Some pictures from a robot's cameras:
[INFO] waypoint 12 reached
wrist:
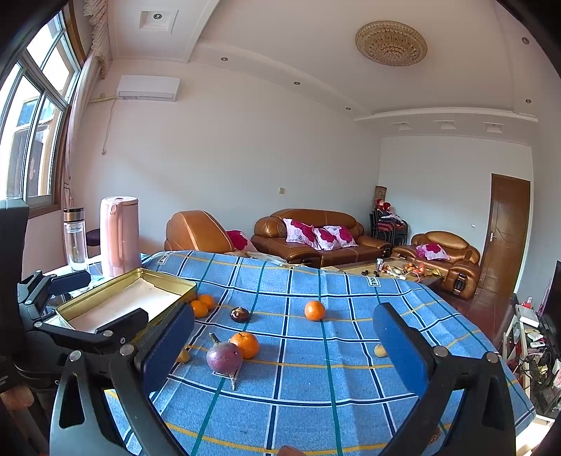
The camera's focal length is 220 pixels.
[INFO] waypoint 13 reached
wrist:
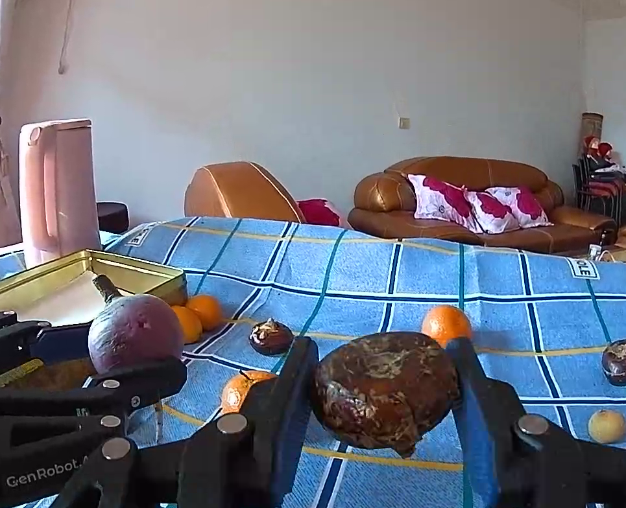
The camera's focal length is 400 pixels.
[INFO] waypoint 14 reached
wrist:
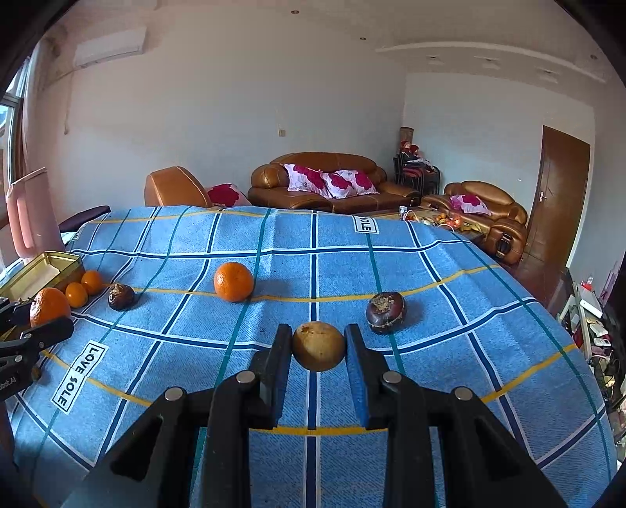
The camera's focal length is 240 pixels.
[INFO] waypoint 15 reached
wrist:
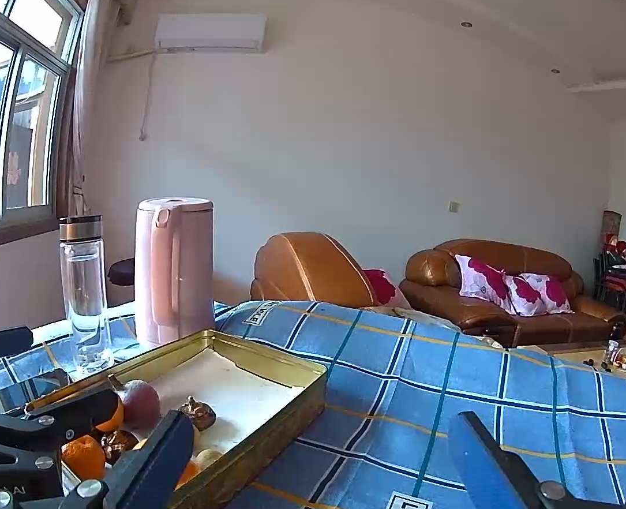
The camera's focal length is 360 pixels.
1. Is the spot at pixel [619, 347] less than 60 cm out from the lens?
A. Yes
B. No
B
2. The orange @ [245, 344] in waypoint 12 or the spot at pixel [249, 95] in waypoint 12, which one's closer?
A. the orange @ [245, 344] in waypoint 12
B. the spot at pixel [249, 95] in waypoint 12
A
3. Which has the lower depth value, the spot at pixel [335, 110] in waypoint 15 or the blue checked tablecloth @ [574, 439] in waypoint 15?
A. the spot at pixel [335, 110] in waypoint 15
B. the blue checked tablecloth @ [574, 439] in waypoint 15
B
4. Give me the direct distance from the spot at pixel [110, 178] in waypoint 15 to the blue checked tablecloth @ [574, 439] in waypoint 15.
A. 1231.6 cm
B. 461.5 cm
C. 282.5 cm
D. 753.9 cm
C
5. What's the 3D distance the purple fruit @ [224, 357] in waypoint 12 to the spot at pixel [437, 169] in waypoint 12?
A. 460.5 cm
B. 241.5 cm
A
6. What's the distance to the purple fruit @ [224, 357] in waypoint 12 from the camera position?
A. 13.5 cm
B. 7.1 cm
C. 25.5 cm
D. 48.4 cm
C
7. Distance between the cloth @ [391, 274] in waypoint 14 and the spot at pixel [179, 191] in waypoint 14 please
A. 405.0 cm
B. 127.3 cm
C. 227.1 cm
B
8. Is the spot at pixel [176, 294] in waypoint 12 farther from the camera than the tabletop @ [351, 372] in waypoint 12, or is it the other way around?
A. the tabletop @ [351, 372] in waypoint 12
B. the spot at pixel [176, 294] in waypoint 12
B
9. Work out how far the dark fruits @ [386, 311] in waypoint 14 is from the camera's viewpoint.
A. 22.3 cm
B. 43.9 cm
A
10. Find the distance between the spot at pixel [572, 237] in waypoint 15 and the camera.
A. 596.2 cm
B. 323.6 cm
B
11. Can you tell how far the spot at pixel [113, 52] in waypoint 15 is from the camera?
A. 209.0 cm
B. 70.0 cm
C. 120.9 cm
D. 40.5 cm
A
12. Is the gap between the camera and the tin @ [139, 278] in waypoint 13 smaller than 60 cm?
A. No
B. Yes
B
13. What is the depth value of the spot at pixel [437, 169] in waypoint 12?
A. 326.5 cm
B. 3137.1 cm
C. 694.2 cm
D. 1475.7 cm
A
